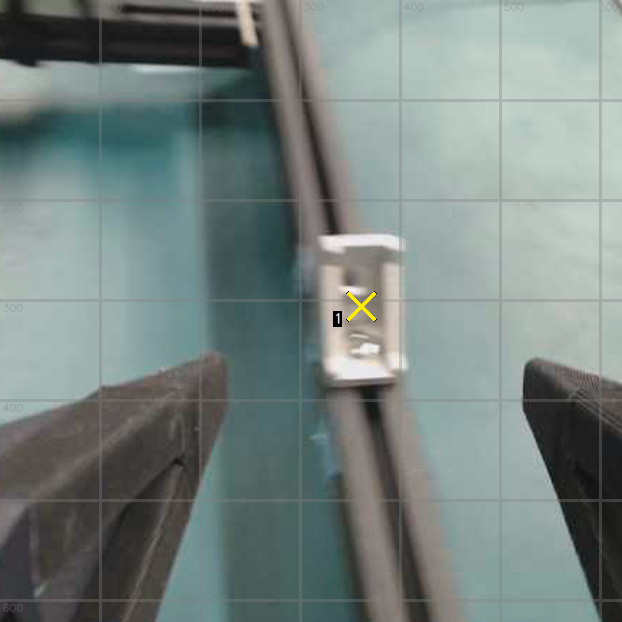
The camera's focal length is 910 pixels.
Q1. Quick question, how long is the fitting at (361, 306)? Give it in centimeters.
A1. 3.8cm.

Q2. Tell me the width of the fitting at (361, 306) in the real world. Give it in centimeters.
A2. 2.2cm.

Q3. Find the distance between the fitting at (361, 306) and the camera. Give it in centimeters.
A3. 24.2cm.

